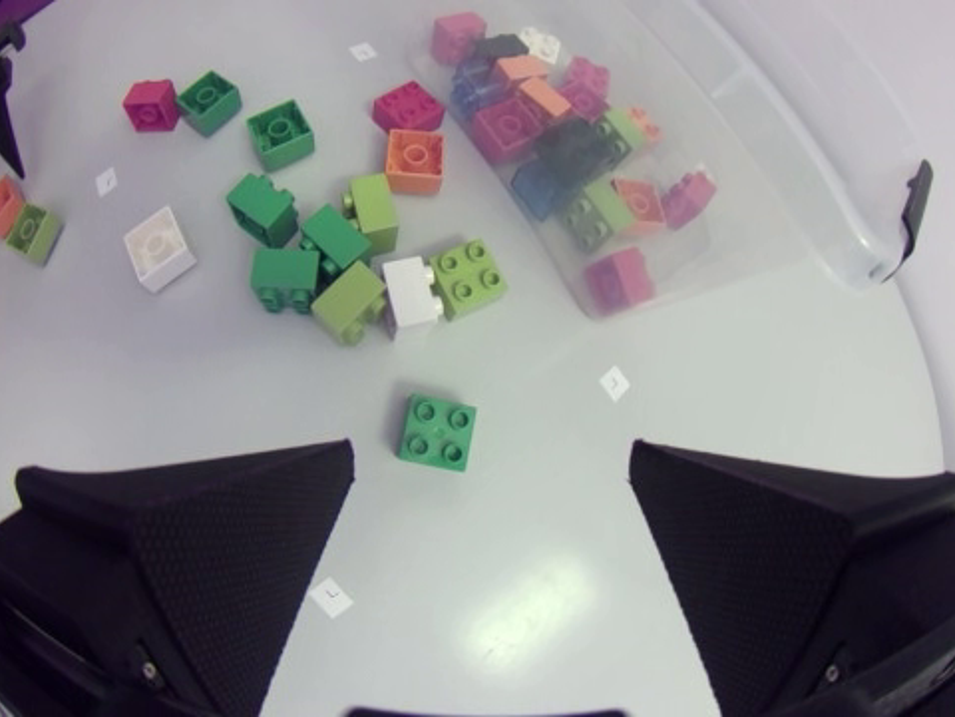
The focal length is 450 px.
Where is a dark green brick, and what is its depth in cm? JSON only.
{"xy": [440, 431], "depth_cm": 20.5}
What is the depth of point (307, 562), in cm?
7.8
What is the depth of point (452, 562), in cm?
20.9
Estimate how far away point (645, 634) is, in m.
0.225
